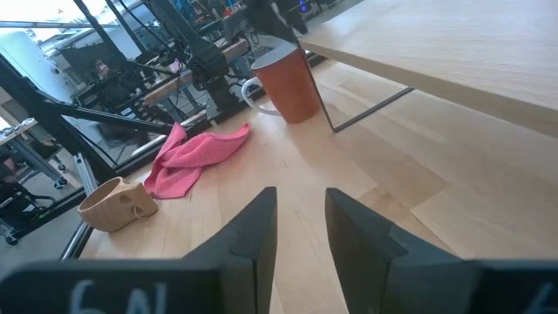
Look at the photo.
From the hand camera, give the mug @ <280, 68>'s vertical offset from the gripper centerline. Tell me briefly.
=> 3.0 cm up relative to the gripper axis.
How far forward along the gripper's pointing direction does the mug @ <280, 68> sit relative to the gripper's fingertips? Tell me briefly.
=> About 39.5 cm along the axis.
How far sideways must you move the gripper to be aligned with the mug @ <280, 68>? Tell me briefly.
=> Looks like 0.9 cm left.
